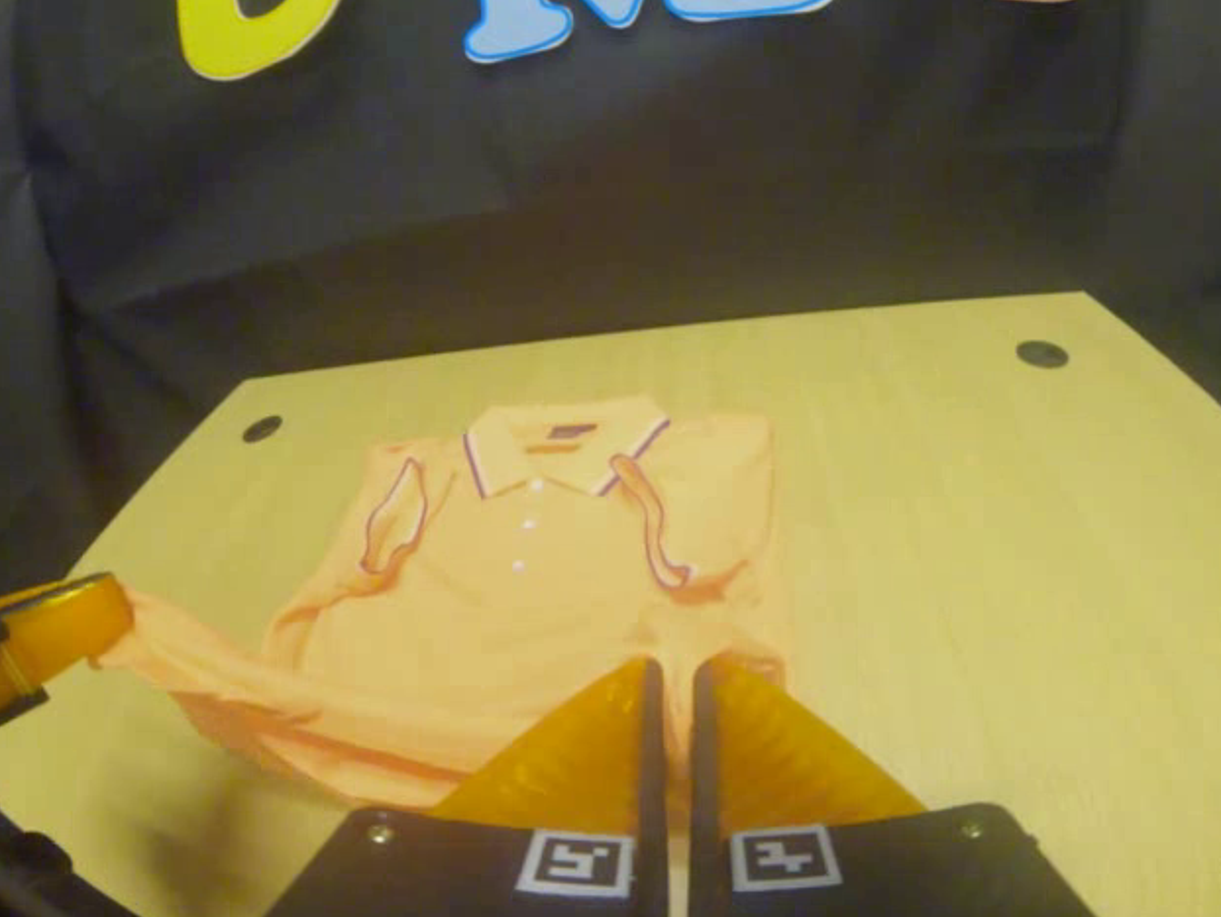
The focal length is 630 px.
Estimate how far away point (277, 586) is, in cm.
40.1
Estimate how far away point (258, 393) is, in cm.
71.0
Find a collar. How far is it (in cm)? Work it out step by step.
Position in the image: (603, 429)
Endpoints: (467, 458), (651, 442)
Apparent size = sqrt((651 - 467)**2 + (458 - 442)**2) = 185 px
Physical size ~ 16.0 cm
Depth = focal length * physical size / apparent size = 630 * 16.0 / 185 = 54.5 cm
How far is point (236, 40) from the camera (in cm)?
44.6
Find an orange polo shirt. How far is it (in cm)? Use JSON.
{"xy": [552, 550], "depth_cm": 41.5}
